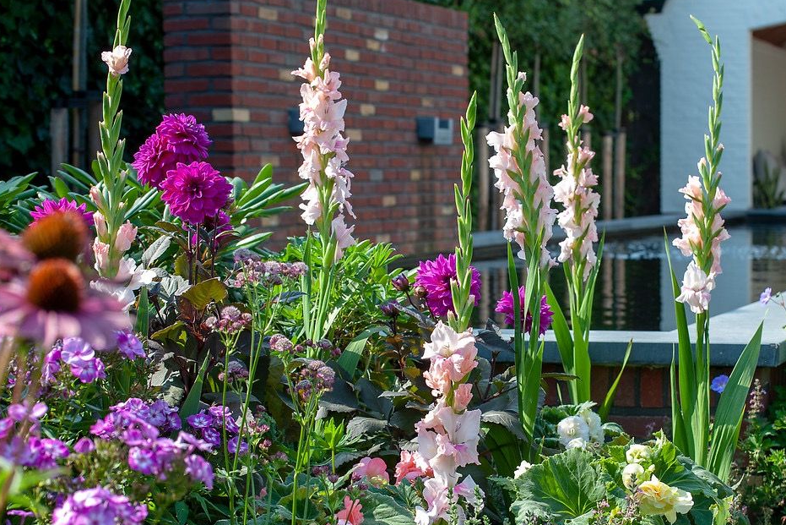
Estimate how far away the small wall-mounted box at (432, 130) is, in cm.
1092.2
